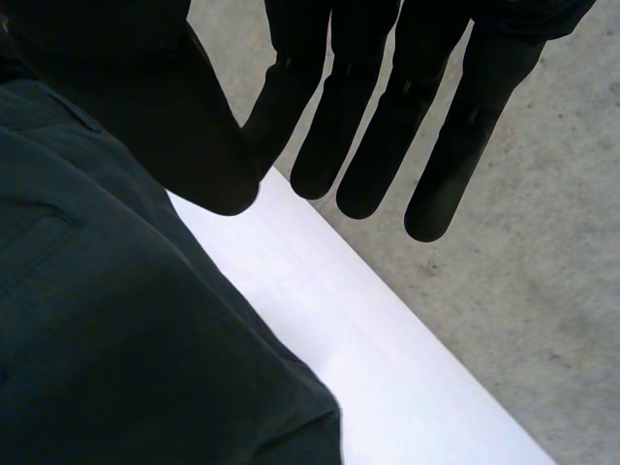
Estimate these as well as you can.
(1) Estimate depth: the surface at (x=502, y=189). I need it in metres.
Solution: Roughly 0.542 m from the viewpoint.
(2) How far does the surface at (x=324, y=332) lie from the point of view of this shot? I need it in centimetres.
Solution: Estimated at 45.0 cm.
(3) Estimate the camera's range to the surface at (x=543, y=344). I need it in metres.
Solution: Close to 0.534 m.
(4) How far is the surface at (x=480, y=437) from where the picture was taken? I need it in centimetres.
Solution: I'd say 46.9 cm.
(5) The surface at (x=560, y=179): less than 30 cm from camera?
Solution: No.
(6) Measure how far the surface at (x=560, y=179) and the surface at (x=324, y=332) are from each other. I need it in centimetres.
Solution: Roughly 37.6 cm.
